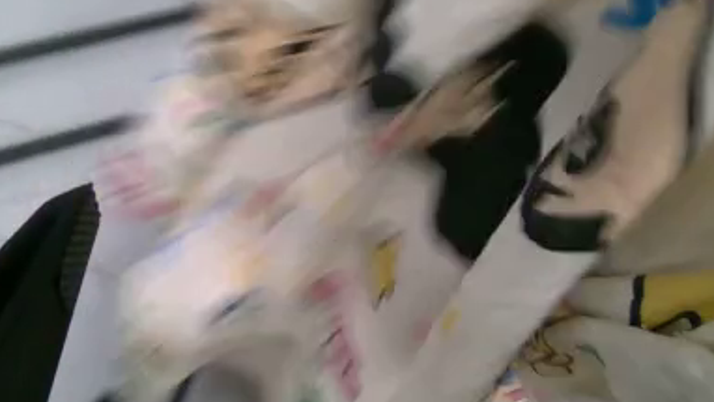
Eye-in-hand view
> Guess how far the spot at column 142, row 8 is from the lens. (Unit: metres) Digits only.
0.824
> The spot at column 86, row 171 is how far from the camera in metres? Digits only.
0.723
> the depth at the spot at column 27, row 107 in metres? Digits only.
0.731
> how far is it the spot at column 86, row 171 to the spot at column 27, row 107
(Unit: metres) Digits only.
0.119
> is the spot at column 62, row 131 further away than 1 m from cam
no
> 1 m — is the spot at column 21, row 193 closer than that to the camera?
yes
